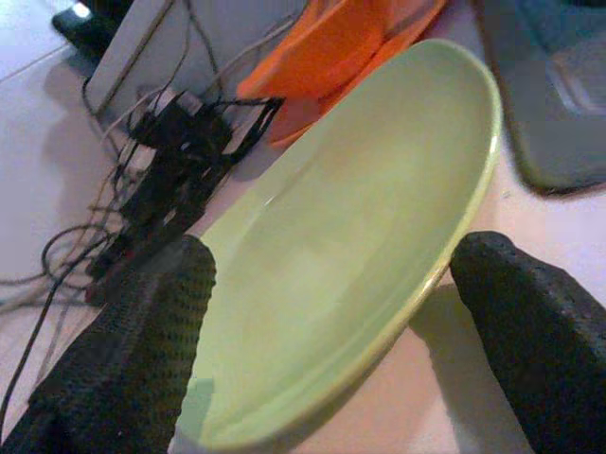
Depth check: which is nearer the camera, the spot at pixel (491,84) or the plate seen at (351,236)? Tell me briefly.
Closer: the spot at pixel (491,84)

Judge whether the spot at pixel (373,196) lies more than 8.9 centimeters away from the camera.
Yep.

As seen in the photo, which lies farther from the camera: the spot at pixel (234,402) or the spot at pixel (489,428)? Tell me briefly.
The farther one is the spot at pixel (234,402).

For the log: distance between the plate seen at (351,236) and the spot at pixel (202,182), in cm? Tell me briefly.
That's roughly 33.9 centimeters.

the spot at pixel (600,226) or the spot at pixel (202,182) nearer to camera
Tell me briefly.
the spot at pixel (600,226)

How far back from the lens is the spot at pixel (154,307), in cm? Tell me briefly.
6.9 centimeters or so.

